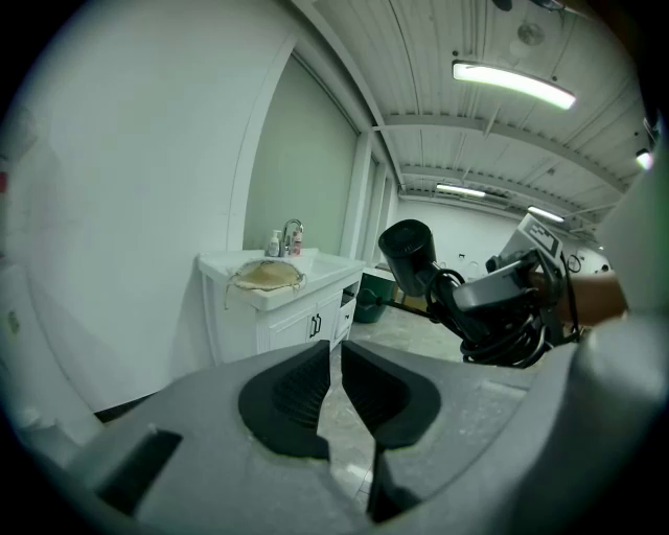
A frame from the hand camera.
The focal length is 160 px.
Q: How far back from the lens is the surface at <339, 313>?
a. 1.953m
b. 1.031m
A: b
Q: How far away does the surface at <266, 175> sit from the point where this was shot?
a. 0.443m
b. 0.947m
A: b
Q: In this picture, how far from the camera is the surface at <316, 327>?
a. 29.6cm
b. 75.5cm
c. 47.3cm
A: b
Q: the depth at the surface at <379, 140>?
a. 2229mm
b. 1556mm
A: a
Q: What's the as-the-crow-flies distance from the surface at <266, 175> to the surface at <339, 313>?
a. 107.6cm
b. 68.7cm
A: a
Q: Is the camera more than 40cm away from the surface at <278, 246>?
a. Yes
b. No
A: a
